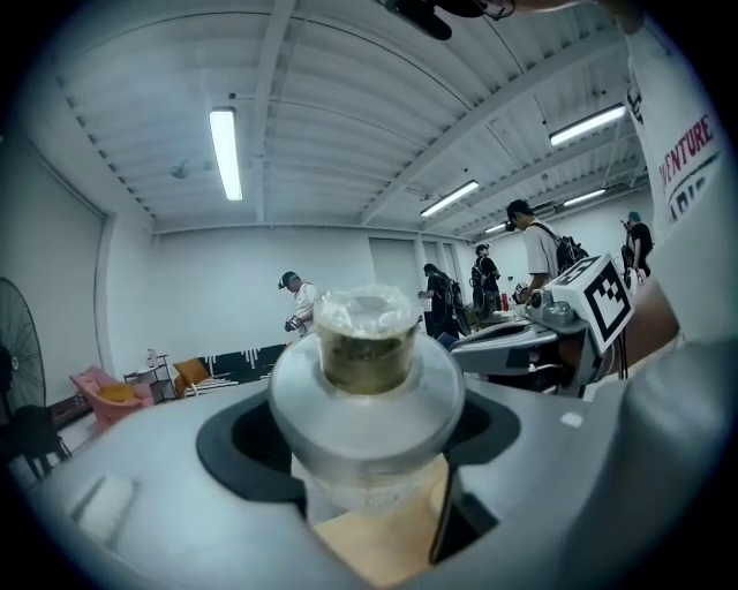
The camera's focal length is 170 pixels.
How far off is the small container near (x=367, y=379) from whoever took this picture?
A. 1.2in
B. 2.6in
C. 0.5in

B

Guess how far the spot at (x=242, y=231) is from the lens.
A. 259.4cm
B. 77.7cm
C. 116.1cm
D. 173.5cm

A

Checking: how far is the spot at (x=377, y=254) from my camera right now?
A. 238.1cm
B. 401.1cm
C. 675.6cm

B

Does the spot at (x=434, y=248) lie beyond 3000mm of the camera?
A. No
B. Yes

B

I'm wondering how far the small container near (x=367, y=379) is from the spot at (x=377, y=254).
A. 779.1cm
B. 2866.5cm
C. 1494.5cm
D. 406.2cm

D

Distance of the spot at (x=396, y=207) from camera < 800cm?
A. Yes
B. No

A

